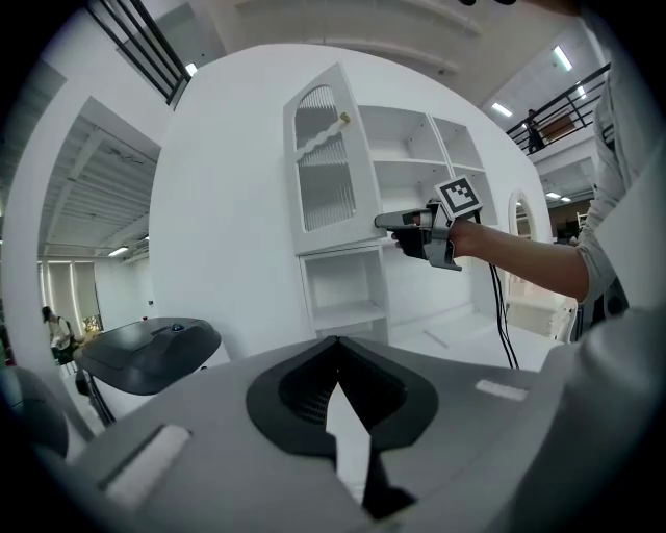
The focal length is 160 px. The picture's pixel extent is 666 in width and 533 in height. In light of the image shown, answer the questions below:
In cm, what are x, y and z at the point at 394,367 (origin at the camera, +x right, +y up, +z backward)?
(3.0, -4.9, -6.5)

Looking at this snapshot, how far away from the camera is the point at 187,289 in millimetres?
657

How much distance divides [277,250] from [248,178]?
0.391 metres

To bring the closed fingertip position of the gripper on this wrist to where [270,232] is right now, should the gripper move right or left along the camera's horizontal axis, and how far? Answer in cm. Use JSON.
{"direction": "left", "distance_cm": 29.3}

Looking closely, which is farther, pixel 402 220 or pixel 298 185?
pixel 298 185

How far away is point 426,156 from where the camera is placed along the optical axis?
1.823 ft

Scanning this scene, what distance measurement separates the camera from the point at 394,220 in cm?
27.1

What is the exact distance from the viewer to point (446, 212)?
21.1 cm

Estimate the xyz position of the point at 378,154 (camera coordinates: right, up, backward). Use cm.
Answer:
(21.9, 54.8, -65.7)

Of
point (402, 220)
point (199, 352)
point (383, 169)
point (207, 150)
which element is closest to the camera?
point (402, 220)

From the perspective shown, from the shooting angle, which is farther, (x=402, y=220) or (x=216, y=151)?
(x=216, y=151)

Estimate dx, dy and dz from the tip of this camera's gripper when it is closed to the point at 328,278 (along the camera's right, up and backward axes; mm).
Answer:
(-31, 1, -574)

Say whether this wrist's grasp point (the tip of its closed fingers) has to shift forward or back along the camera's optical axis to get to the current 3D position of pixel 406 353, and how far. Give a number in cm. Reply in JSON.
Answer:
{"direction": "back", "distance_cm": 3.2}

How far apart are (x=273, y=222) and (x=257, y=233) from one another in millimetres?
89

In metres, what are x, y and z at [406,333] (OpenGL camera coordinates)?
(0.367, -0.338, -0.715)

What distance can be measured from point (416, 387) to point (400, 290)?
2.353 feet

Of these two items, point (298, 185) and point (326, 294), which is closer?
point (298, 185)

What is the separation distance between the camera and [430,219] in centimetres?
23.7

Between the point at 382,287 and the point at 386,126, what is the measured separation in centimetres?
72.1

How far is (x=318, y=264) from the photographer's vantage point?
26.74 inches

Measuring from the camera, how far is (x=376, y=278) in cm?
55.7

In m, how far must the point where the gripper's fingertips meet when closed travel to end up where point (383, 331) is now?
0.494

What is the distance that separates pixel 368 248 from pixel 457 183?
315 mm

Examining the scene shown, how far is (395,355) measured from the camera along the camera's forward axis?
0.255 ft

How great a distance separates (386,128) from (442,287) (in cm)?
83.4

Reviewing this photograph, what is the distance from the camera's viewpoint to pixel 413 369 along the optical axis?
63mm

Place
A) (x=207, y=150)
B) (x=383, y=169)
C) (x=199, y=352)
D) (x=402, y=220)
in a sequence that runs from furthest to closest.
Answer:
(x=207, y=150)
(x=383, y=169)
(x=199, y=352)
(x=402, y=220)
